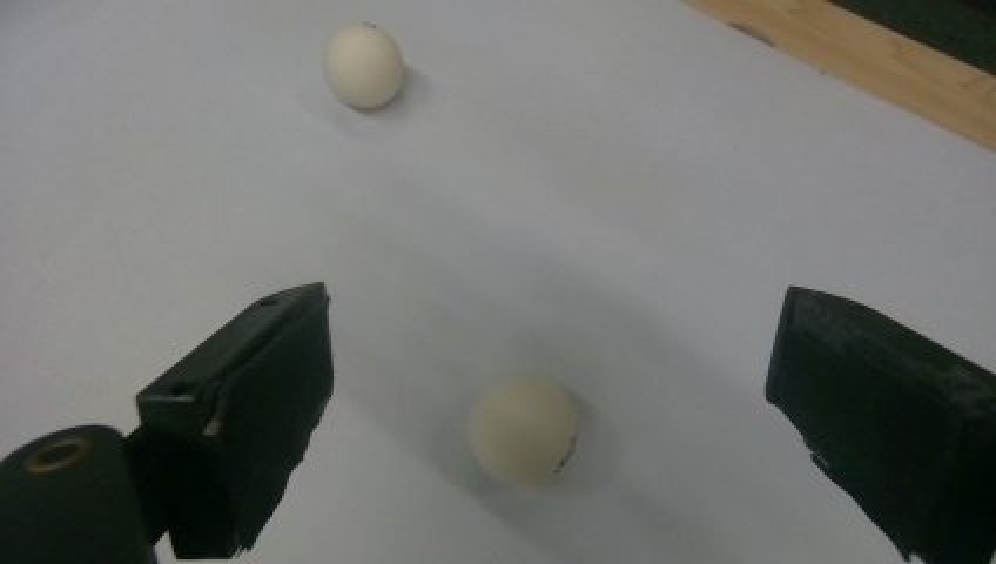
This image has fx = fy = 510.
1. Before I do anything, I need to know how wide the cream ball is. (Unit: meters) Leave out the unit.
0.039
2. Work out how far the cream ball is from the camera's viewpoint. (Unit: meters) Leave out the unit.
0.173
